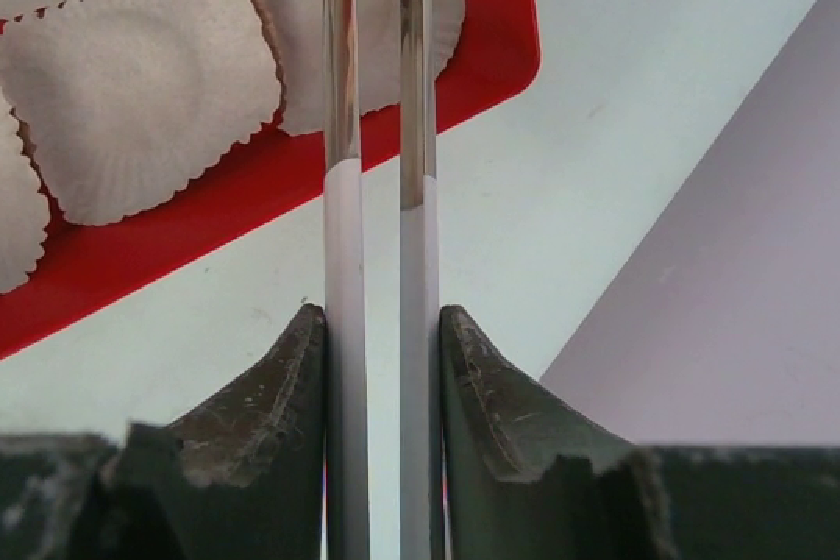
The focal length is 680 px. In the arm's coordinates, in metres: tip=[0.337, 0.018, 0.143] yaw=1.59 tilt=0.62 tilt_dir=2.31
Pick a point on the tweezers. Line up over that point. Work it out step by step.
Tweezers: at (350, 490)
Going straight down, the gripper lands at: (233, 152)
Offset right in the picture ≈ -0.024 m (as if seen from straight overhead; perspective puts the point's pixel right of the landing spot)
Offset up in the picture ≈ -0.009 m
Picture right, in the arm's axes = (cos(yaw), sin(yaw)) = (cos(1.59), sin(1.59)) = (-0.019, 1.000)
Picture up, in the arm's axes = (-sin(yaw), cos(yaw)) = (-1.000, -0.019)
Move = offset right × picture right + offset up × picture up = -0.024 × (-0.019, 1.000) + (-0.009) × (-1.000, -0.019) = (0.009, -0.024) m
Goal = tip + move = (0.337, 0.018) + (0.009, -0.024) = (0.346, -0.006) m
Length of the move = √(0.009² + (-0.024)²) = 0.026 m
Lined up to begin with (within 0.02 m)? 0.026 ≥ 0.02, so no
